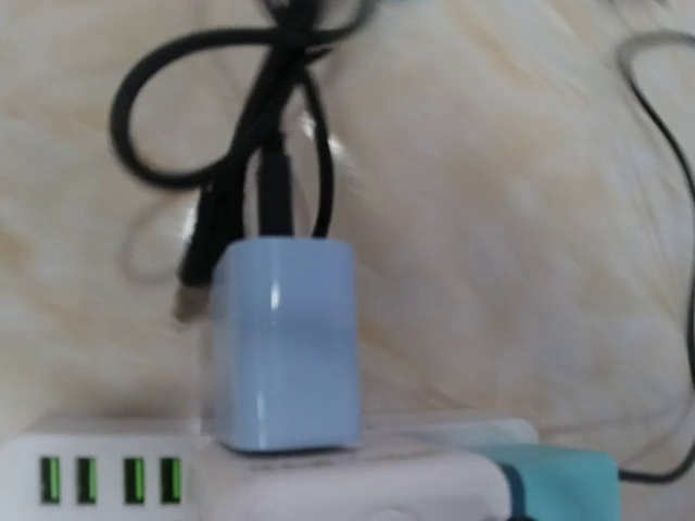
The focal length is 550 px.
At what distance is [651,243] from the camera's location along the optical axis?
23.1 cm

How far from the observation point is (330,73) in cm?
19.5

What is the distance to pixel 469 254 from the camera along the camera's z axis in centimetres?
20.2

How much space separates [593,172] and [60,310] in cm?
21.3

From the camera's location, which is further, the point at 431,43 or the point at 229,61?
the point at 431,43

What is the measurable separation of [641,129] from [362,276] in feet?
0.521

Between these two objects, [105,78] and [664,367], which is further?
[664,367]

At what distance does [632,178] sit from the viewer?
233mm

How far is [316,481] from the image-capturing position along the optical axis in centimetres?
8.6

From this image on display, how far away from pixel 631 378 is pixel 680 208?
87mm

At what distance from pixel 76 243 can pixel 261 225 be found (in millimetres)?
76

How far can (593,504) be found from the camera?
118mm

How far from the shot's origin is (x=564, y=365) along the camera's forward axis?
0.208 meters

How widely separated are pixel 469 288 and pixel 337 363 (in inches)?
4.18

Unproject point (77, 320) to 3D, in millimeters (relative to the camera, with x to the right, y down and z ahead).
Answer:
(-81, 18, 159)

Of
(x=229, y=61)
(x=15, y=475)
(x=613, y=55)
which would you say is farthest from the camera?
(x=613, y=55)

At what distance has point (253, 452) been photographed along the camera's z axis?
0.332ft

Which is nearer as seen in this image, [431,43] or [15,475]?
[15,475]

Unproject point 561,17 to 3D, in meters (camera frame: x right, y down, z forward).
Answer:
(0.102, -0.112, 0.234)

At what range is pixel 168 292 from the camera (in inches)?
6.63

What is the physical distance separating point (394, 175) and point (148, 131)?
86 millimetres

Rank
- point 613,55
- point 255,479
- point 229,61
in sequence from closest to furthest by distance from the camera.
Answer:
point 255,479
point 229,61
point 613,55

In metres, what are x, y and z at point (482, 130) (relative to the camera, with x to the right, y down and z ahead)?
(0.055, -0.051, 0.211)
